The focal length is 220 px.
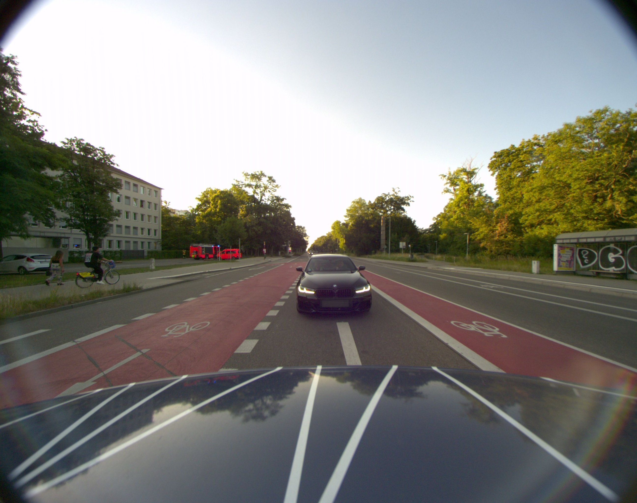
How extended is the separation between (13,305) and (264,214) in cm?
4796

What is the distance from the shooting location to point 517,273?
17505mm

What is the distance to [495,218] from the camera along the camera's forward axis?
97.5 ft

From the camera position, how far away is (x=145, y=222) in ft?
172

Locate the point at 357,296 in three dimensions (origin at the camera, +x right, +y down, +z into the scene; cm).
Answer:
(85, 94, 500)

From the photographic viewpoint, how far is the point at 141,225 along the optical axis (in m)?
51.4

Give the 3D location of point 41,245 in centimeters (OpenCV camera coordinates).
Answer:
(-3456, -106, 2774)

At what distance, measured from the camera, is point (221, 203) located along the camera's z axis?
55.9 meters

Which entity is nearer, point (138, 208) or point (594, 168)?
point (594, 168)

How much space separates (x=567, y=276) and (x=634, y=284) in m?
3.98

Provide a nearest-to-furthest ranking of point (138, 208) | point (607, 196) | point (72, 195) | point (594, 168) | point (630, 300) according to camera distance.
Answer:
point (630, 300) → point (594, 168) → point (607, 196) → point (72, 195) → point (138, 208)

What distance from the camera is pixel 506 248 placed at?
28892 mm

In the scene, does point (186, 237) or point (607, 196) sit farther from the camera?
point (186, 237)

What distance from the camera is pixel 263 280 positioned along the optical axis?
42.8 ft

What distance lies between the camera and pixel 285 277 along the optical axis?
14.5 meters

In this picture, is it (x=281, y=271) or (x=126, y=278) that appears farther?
(x=281, y=271)

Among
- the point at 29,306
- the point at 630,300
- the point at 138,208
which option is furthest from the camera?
the point at 138,208

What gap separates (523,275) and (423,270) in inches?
282

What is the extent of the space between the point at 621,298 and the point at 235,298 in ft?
48.8

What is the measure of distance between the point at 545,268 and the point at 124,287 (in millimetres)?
28016

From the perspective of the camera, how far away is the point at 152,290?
10.1 meters

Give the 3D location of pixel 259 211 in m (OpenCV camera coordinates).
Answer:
(-14.70, -10.53, 54.83)

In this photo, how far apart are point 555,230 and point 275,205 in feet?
169
